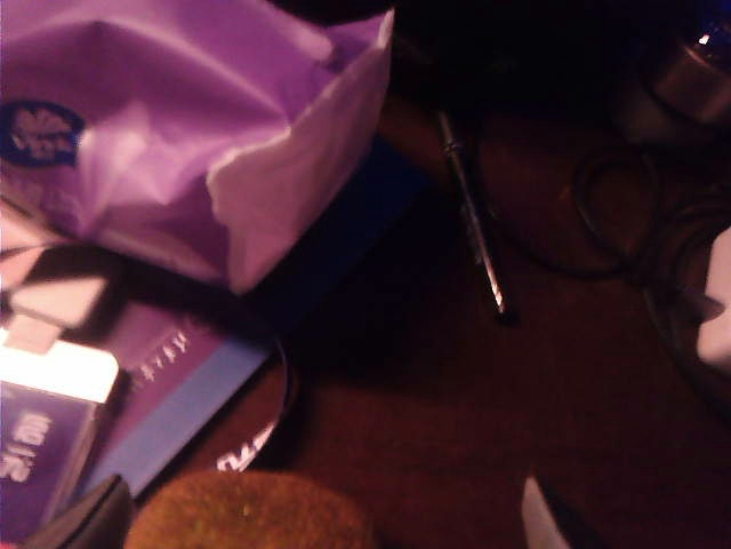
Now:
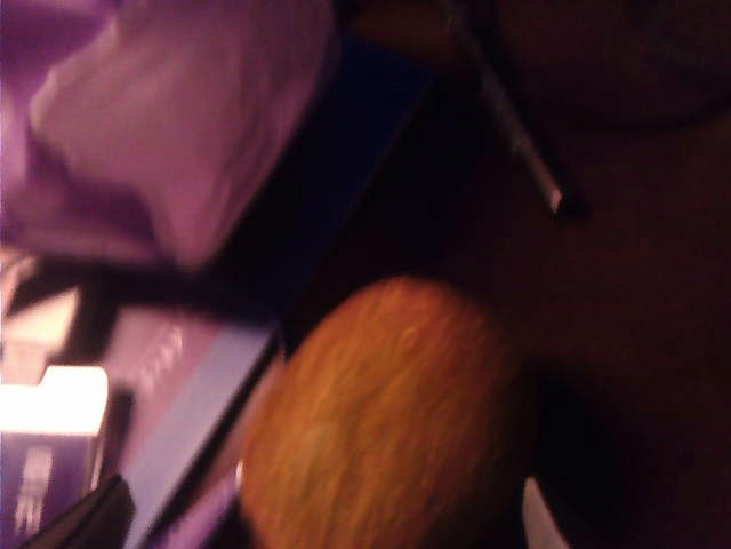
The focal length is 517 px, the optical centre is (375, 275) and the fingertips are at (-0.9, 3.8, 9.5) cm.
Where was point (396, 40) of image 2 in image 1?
[404, 148]
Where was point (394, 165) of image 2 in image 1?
[386, 244]
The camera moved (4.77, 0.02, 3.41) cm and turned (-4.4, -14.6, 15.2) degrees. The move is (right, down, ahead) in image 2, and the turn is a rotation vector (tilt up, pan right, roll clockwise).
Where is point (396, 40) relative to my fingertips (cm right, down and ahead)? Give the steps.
In image 1: (404, 148)
Lens distortion: small
Corrected for the turn = (404, 148) rotated by (4.4, 14.6, -15.2) degrees = (499, 78)
Disparity in x = 499 - 396 = 103 px
Pixels from centre = 499 - 375 = 124 px
Depth = (focal length * move right - pixels from centre * move ahead) / disparity = (517 * 4.77 - 124 * 3.41) / 103 = (2466.09 - 422.84) / 103 = 2043.25 / 103 = 19.8 cm
Right of the camera = (x - centre x) * depth / focal length = (396 - 375) * 19.8 / 517 = 0.8 cm
Down from the camera = (y - centre y) * depth / focal length = (40 - 275) * 19.8 / 517 = -9.0 cm
From the fingertips = (right, down, depth) - fingertips = (0.8, -9.0, 19.8) - (-0.9, 3.8, 9.5) = (1.7, -12.8, 10.3) cm
Between the fingers? no
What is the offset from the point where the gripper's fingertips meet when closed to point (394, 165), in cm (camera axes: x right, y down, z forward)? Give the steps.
In image 1: (386, 244)
Lens distortion: small
Corrected for the turn = (386, 244) rotated by (4.4, 14.6, -15.2) degrees = (506, 182)
Disparity in x = 506 - 394 = 112 px
Pixels from centre = 506 - 375 = 131 px
Depth = (focal length * move right - pixels from centre * move ahead) / disparity = (517 * 4.77 - 131 * 3.41) / 112 = (2466.09 - 446.71) / 112 = 2019.38 / 112 = 18.0 cm
Right of the camera = (x - centre x) * depth / focal length = (394 - 375) * 18.0 / 517 = 0.7 cm
Down from the camera = (y - centre y) * depth / focal length = (165 - 275) * 18.0 / 517 = -3.8 cm
From the fingertips = (right, down, depth) - fingertips = (0.7, -3.8, 18.0) - (-0.9, 3.8, 9.5) = (1.6, -7.6, 8.5) cm
Between the fingers? no
